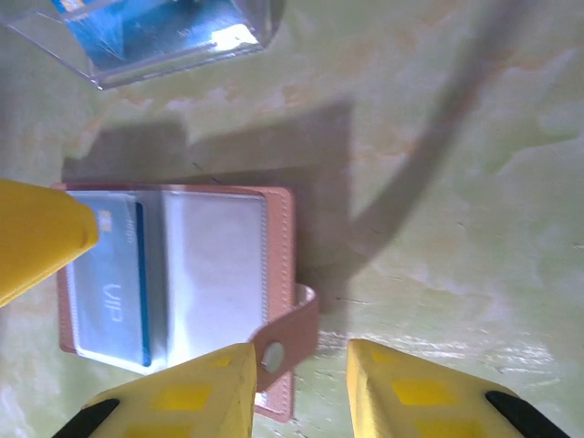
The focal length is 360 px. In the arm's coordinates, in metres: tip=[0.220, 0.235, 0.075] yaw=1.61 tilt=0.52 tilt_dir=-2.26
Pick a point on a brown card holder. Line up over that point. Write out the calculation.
Brown card holder: at (286, 339)
Going straight down, the gripper lands at: (359, 290)
Offset right in the image ≈ -0.016 m
Offset up in the image ≈ -0.007 m
Image right, in the arm's axes = (cos(yaw), sin(yaw)) = (cos(1.61), sin(1.61)) = (-0.039, 0.999)
Image up, in the arm's axes = (-sin(yaw), cos(yaw)) = (-0.999, -0.039)
Move = offset right * image right + offset up * image up = -0.016 * (-0.039, 0.999) + (-0.007) * (-0.999, -0.039) = (0.008, -0.016) m
Target = tip + move = (0.220, 0.235) + (0.008, -0.016) = (0.228, 0.219) m
Distance to move = sqrt(0.008^2 + (-0.016)^2) = 0.018 m
Lined up before moving (within 0.02 m)? 0.018 < 0.02, so yes
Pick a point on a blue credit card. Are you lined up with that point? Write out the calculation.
Blue credit card: at (108, 292)
Going straight down, the gripper lands at: (359, 290)
Offset right in the image ≈ -0.131 m
Offset up in the image ≈ -0.008 m
Image right, in the arm's axes = (cos(yaw), sin(yaw)) = (cos(1.61), sin(1.61)) = (-0.039, 0.999)
Image up, in the arm's axes = (-sin(yaw), cos(yaw)) = (-0.999, -0.039)
Move = offset right * image right + offset up * image up = -0.131 * (-0.039, 0.999) + (-0.008) * (-0.999, -0.039) = (0.013, -0.131) m
Target = tip + move = (0.220, 0.235) + (0.013, -0.131) = (0.233, 0.104) m
Distance to move = sqrt(0.013^2 + (-0.131)^2) = 0.132 m
Lined up (within 0.02 m)? 0.132 >= 0.02, so no
